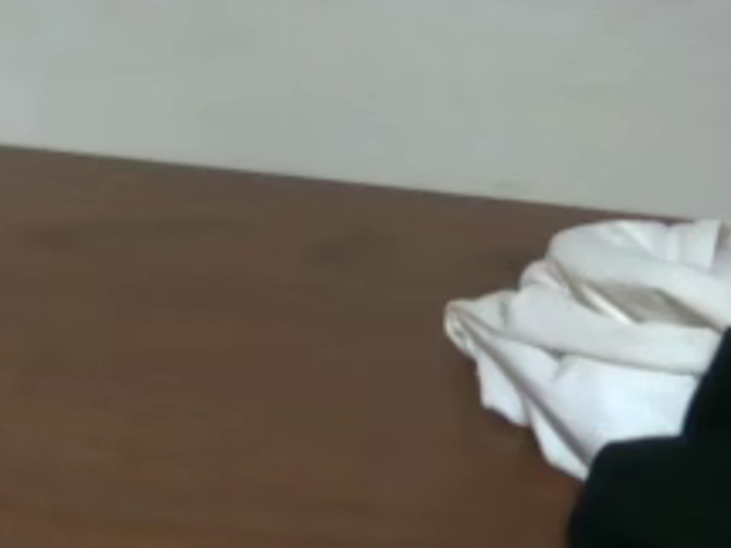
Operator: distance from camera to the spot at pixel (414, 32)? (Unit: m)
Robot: 0.579m
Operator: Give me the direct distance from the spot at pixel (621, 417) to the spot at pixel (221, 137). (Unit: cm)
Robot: 30.6cm
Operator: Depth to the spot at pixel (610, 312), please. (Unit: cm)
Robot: 39.8cm
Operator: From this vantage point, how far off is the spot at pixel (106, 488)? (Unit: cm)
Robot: 36.9cm
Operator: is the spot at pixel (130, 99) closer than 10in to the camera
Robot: nope
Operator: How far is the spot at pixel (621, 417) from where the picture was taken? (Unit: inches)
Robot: 15.1in
